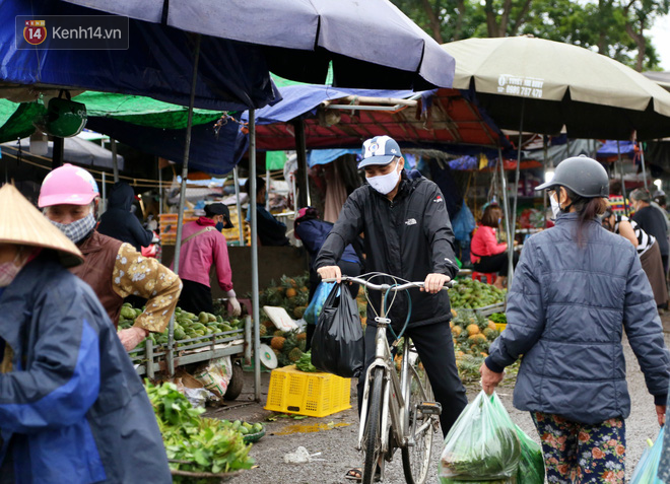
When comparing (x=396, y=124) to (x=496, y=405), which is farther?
(x=396, y=124)

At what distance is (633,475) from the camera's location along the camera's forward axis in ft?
10.8

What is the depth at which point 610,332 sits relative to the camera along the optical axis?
11.1 ft

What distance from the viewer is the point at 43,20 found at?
5324 mm

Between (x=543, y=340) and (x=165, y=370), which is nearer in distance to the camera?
(x=543, y=340)

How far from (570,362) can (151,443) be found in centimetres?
181

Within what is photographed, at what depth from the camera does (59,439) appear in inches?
89.7

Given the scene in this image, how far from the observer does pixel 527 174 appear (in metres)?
22.8

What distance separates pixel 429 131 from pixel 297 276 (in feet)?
10.5

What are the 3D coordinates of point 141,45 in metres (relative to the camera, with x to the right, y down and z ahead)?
(-1.57, -1.60, 6.45)

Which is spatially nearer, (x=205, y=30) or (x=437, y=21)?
(x=205, y=30)

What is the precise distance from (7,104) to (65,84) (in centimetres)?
283

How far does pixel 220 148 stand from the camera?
33.2ft

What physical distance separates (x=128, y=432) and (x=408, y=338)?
261cm

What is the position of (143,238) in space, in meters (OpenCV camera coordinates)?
(-1.90, -0.03, 7.88)

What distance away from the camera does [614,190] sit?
563 inches

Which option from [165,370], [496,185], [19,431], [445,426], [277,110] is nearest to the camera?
[19,431]

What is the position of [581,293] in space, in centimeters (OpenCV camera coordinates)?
(105, 22, 339)

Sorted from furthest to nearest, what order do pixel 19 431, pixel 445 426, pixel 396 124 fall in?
pixel 396 124 → pixel 445 426 → pixel 19 431

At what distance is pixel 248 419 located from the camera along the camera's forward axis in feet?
22.8

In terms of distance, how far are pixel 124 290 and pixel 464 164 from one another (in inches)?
511

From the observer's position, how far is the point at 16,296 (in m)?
2.31

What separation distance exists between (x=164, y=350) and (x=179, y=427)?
3498 millimetres
